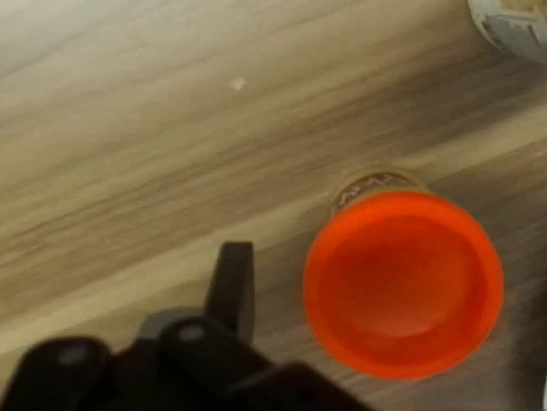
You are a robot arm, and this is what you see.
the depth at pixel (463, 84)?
205mm.
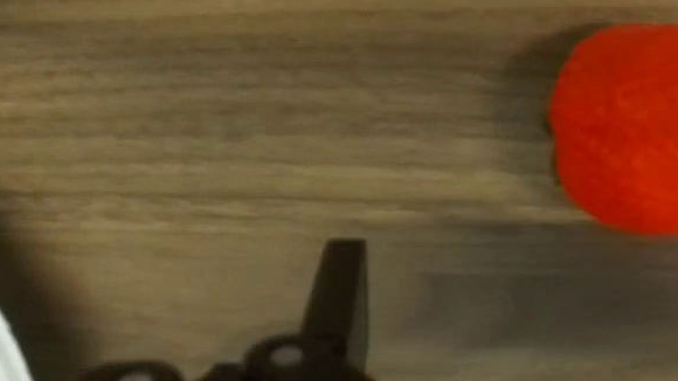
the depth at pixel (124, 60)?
199mm.
